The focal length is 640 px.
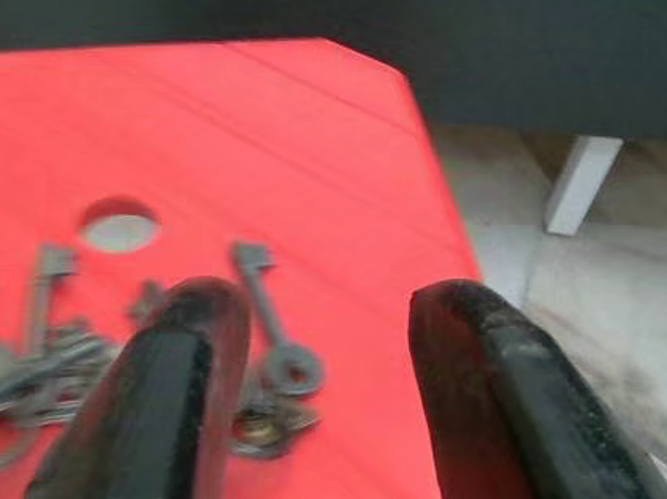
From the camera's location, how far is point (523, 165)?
1.033m

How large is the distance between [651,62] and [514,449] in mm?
588

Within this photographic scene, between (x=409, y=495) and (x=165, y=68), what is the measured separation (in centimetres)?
22.9

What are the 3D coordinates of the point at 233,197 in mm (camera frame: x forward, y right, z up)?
(245, -39, 20)

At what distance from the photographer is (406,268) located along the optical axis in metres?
0.224

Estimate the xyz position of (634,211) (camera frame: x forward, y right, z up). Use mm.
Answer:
(976, 441, 54)

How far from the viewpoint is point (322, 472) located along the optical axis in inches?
6.53

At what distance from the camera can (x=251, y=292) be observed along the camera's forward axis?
207 millimetres

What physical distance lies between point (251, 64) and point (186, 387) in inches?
10.74

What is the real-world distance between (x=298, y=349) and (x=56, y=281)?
0.086m

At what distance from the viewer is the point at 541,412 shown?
6.2 cm

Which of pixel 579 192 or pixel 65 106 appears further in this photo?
pixel 579 192

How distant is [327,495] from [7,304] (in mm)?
118

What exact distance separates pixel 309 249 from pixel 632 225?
851 mm

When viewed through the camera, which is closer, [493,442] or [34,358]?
[493,442]

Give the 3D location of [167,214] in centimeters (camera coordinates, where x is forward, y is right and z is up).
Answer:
(23.4, -6.2, 1.3)

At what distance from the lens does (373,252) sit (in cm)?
22.9

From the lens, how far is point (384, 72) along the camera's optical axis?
0.320 m

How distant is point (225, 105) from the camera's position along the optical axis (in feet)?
0.947

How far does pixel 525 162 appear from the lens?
3.411 ft

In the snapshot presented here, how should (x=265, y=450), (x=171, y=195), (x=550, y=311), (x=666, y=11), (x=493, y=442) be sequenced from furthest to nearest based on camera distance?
1. (x=550, y=311)
2. (x=666, y=11)
3. (x=171, y=195)
4. (x=265, y=450)
5. (x=493, y=442)

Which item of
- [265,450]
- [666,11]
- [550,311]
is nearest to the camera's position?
[265,450]

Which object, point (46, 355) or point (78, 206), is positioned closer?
point (46, 355)
